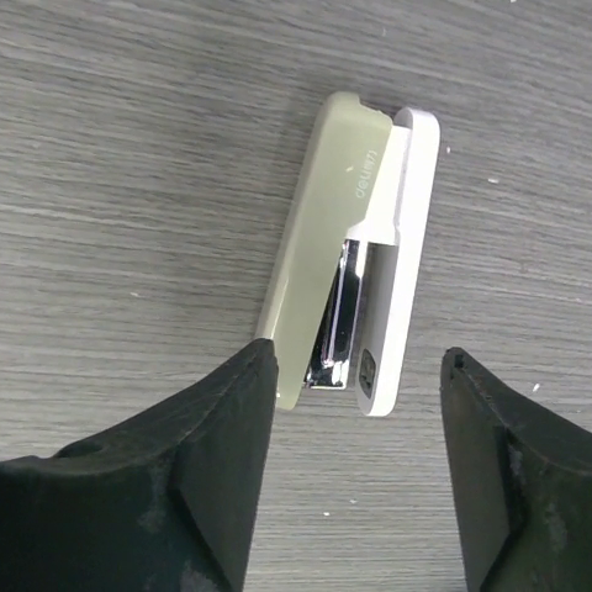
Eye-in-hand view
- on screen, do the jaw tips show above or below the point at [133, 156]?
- Below.
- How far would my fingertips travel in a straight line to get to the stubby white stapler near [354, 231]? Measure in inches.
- 1.8 in.
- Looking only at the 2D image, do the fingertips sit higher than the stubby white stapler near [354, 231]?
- No.
